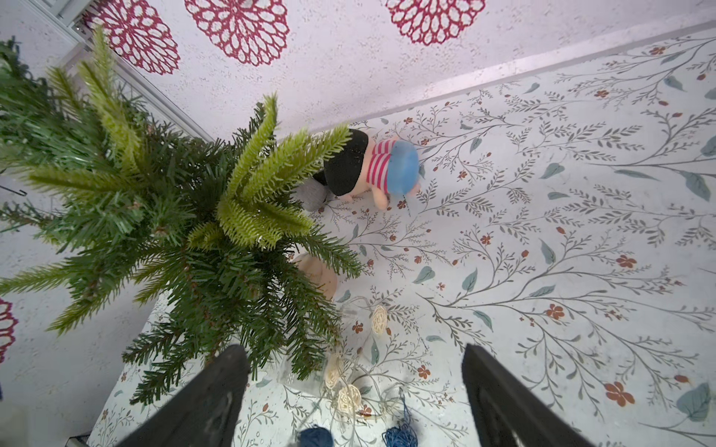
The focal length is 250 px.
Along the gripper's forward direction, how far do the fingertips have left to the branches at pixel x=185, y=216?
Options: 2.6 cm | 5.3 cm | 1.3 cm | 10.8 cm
10.8 cm
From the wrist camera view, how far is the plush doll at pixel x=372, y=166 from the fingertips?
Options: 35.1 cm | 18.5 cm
35.1 cm
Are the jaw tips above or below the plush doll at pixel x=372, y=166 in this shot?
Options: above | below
below
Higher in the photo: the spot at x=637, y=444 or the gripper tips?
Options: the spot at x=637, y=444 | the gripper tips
the gripper tips
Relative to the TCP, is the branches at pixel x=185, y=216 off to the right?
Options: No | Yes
No
